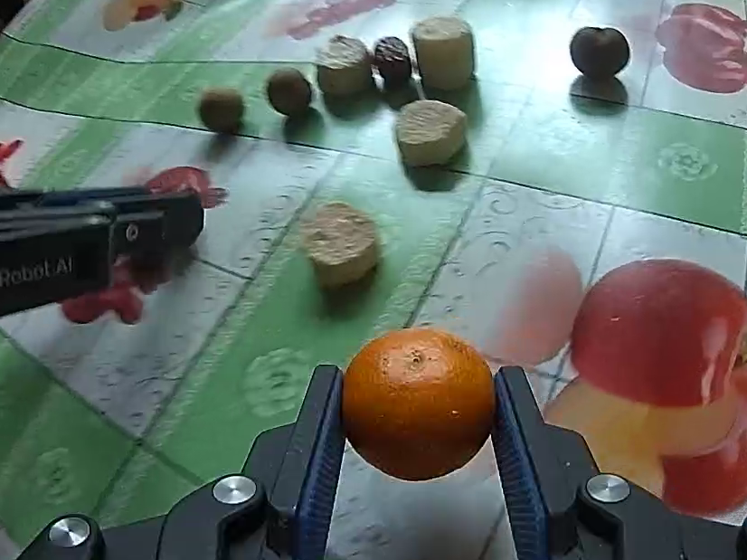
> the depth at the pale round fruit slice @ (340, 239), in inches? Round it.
7 inches.
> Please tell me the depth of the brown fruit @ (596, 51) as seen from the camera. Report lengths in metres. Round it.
0.22 metres.
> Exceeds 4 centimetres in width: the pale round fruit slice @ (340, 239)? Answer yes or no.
No.
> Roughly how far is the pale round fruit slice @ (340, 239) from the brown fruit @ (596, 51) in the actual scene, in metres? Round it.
0.13 metres.
